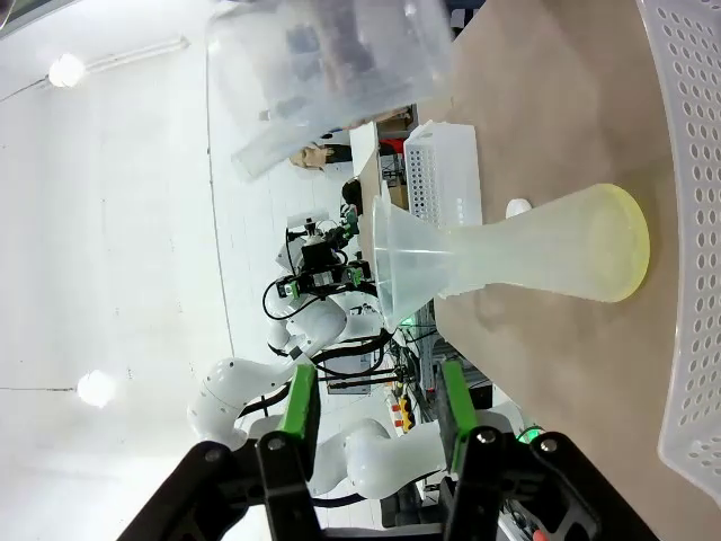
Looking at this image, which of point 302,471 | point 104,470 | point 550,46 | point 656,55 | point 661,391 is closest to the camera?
point 302,471

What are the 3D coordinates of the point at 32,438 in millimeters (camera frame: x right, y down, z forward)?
(-4031, 1995, 3520)

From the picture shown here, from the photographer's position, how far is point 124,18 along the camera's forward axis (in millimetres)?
3184

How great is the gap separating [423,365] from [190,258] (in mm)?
3092

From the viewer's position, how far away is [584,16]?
292 millimetres

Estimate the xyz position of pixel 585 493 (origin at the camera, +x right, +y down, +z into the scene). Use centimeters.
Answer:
(5.2, 5.1, 7.6)

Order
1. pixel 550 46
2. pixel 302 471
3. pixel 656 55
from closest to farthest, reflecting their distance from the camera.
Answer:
pixel 302 471
pixel 656 55
pixel 550 46

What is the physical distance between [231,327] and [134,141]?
7.518ft

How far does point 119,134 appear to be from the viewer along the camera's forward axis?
12.086ft

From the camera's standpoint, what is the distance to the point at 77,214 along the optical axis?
12.140 feet

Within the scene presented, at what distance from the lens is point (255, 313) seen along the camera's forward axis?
168.97 inches

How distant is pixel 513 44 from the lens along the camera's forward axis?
1.435 ft

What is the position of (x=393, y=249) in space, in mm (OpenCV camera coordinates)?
(21, -17, 263)

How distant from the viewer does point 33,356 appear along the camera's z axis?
3692 mm

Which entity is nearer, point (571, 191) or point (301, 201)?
point (571, 191)

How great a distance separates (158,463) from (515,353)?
4626mm

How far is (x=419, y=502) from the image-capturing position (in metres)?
2.425

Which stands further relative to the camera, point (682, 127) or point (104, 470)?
point (104, 470)

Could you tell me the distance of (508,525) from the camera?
2.560ft

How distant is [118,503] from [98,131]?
3920mm

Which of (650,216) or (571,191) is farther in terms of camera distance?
(571,191)

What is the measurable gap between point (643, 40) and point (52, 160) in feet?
16.721

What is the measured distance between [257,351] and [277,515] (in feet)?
14.747
